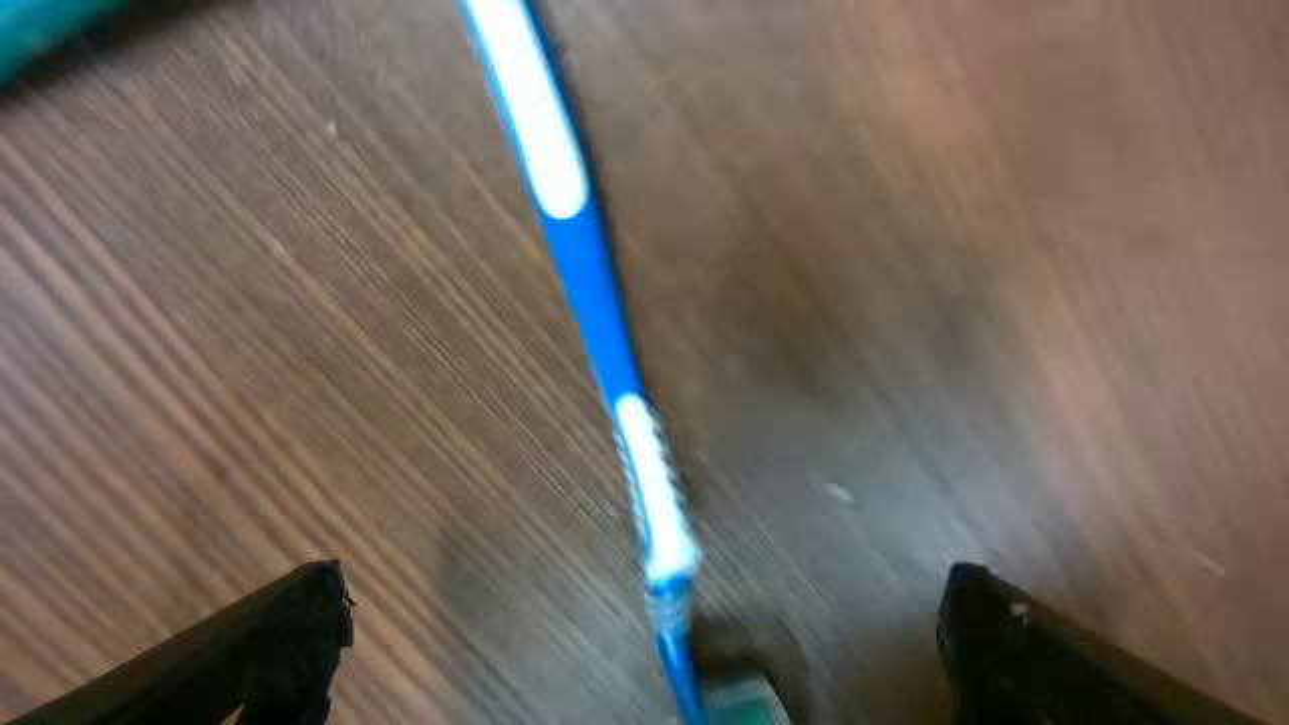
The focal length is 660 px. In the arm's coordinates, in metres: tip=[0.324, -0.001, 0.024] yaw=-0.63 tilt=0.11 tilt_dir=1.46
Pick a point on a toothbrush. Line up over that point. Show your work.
Toothbrush: pixel (512, 43)
Spot straight below the gripper: (650, 492)
Error right in the picture ≈ -0.021 m
Error up in the picture ≈ 0.075 m
Picture right, in the arm's axes = (cos(yaw), sin(yaw)) = (cos(-0.63), sin(-0.63)) = (0.808, -0.589)
Picture up, in the arm's axes = (-sin(yaw), cos(yaw)) = (0.589, 0.808)
Move = error right × picture right + error up × picture up = -0.021 × (0.808, -0.589) + 0.075 × (0.589, 0.808) = (0.027, 0.073) m
Target = tip + move = (0.324, -0.001) + (0.027, 0.073) = (0.351, 0.072) m
Distance to move = √(0.027² + 0.073²) = 0.078 m
Already lined up (within 0.02 m)? 0.078 ≥ 0.02, so no
